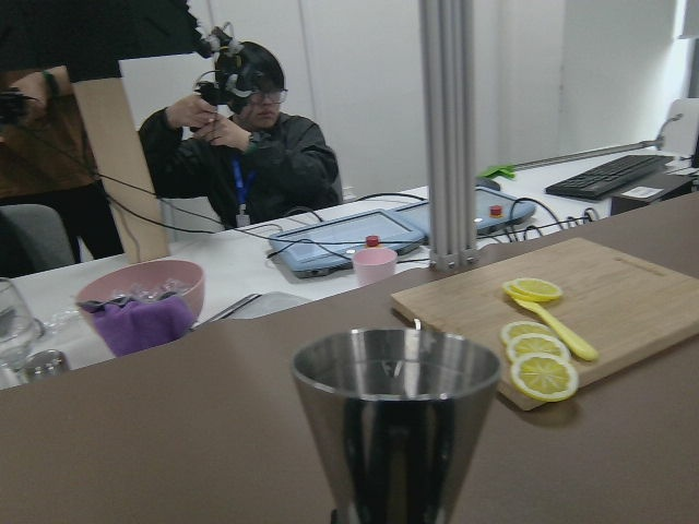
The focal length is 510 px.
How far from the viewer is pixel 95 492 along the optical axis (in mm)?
414

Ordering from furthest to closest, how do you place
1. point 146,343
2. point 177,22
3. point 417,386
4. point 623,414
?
point 177,22 > point 146,343 > point 623,414 > point 417,386

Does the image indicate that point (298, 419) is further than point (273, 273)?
No

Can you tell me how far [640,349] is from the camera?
502 millimetres

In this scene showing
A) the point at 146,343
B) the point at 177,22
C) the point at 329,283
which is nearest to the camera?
the point at 146,343

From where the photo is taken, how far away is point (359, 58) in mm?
2636

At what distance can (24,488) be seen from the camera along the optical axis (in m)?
0.42

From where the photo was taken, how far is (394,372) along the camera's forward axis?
137mm

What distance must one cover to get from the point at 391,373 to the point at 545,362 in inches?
15.17

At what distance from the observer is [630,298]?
58.8 centimetres

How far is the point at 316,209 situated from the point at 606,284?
1012 mm

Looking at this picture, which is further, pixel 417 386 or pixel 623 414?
pixel 623 414

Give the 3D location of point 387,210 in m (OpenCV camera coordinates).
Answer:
(0.091, -0.134, 1.242)

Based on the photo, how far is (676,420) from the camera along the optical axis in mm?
428

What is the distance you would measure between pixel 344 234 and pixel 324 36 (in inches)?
69.40

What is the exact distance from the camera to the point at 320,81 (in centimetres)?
258.8

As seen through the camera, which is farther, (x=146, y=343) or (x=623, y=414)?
(x=146, y=343)

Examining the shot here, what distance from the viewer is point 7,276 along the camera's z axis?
1198 mm

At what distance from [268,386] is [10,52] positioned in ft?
2.86

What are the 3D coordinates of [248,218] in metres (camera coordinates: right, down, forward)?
(-0.298, -0.135, 1.489)

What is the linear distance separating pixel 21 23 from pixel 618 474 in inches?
45.49

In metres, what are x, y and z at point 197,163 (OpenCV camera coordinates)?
(-0.436, -0.290, 1.449)

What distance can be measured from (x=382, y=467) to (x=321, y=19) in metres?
2.70
